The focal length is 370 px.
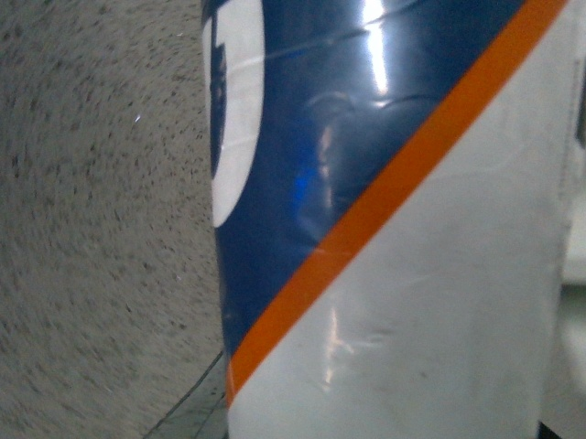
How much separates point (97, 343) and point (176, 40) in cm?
16.1

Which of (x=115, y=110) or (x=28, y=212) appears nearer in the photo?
(x=28, y=212)

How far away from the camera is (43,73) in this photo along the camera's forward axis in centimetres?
16.2

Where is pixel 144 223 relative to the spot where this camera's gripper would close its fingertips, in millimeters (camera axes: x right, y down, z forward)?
(-83, -23, 82)

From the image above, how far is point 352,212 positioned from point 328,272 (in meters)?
0.01

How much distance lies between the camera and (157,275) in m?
0.18

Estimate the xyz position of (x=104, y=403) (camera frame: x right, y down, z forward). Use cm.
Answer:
(-8.7, 8.3, 16.6)

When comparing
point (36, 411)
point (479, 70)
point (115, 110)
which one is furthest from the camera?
point (115, 110)

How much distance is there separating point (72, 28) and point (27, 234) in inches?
3.89

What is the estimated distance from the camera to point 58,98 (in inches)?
6.45

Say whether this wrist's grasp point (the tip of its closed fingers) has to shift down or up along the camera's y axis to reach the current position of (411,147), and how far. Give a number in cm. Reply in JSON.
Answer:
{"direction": "up", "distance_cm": 3.6}

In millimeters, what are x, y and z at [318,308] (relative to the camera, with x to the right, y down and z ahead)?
(5, 16, 68)

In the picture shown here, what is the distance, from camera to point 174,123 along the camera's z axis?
0.19 metres

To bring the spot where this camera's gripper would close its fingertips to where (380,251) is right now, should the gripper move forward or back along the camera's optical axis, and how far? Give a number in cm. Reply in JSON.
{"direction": "back", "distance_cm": 3.3}

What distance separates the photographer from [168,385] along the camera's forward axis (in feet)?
0.60

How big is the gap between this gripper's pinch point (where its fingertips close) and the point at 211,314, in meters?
0.11

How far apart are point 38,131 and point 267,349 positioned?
0.15m

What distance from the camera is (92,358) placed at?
0.545ft

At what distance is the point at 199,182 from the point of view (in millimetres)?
198

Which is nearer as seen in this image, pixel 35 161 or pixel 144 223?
pixel 35 161

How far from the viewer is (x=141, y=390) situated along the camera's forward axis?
0.17m

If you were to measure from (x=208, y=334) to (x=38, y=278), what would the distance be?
0.275 feet

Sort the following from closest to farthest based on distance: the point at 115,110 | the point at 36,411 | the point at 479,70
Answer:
the point at 479,70 < the point at 36,411 < the point at 115,110

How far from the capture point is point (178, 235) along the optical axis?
191 mm

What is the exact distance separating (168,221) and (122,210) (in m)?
0.02

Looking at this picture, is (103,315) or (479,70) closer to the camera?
(479,70)

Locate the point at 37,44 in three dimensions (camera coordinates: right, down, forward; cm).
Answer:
(-11.5, -8.1, 16.2)
